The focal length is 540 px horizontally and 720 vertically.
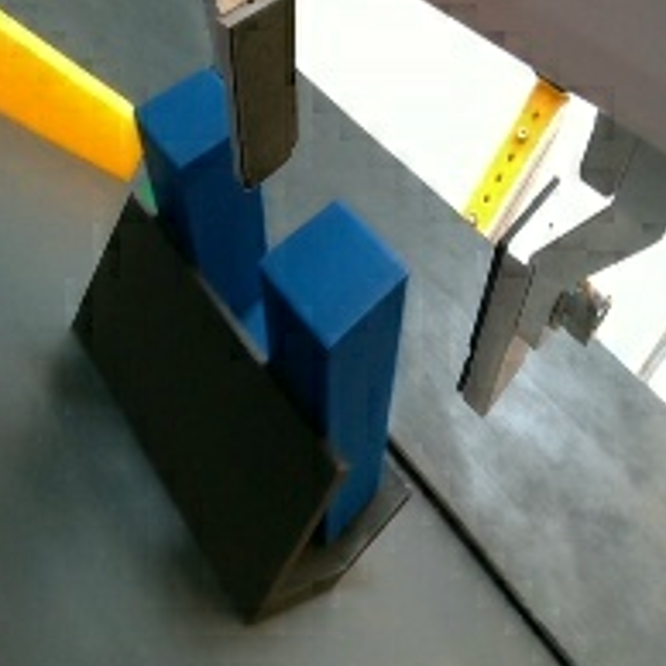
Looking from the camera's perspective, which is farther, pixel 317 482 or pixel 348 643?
pixel 348 643

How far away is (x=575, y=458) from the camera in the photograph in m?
0.40

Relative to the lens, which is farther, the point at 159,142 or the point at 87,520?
the point at 159,142

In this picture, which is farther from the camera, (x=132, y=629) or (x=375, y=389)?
(x=375, y=389)

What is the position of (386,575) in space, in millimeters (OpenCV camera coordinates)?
(25, 87, 253)

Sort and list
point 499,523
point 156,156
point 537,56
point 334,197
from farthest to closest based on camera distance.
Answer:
point 334,197 > point 499,523 > point 156,156 > point 537,56

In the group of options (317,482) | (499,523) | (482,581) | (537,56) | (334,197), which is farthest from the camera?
(334,197)

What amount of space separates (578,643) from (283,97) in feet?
1.02

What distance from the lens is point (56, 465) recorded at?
0.15m

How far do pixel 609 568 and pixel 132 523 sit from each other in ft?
1.06

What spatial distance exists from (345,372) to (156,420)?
0.257ft

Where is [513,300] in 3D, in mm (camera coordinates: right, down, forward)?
(36, -5, 107)

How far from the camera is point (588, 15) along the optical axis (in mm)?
63

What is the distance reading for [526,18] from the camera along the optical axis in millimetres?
67

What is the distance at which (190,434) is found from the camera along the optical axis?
18.0 centimetres

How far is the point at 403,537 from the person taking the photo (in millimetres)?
299

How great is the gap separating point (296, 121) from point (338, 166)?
0.39 m

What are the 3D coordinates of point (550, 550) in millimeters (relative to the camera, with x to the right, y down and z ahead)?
(147, 111, 358)

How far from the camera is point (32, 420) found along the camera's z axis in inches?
6.38

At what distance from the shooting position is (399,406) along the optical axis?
1.343 feet

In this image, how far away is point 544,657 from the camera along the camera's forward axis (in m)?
0.32

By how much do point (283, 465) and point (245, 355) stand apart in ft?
0.10

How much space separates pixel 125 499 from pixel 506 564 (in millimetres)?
270
